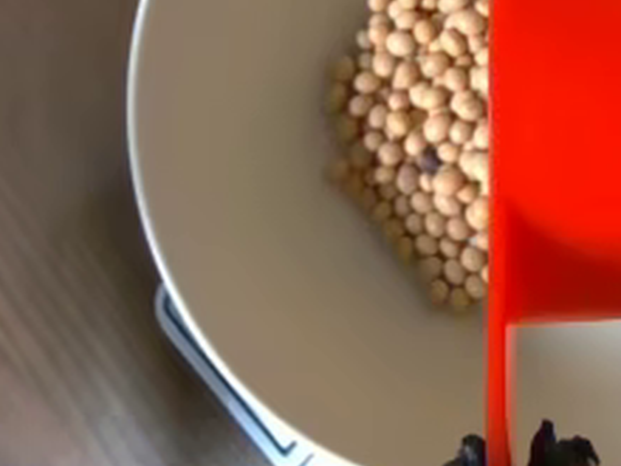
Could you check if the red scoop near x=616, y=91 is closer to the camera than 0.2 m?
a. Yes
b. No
a
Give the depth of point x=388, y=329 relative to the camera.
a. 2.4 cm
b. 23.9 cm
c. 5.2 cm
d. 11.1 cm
b
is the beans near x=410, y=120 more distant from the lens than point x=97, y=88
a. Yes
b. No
b
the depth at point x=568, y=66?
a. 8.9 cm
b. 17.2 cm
a
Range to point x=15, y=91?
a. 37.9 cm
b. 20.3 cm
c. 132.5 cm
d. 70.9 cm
a
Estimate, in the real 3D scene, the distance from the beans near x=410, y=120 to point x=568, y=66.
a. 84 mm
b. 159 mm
b
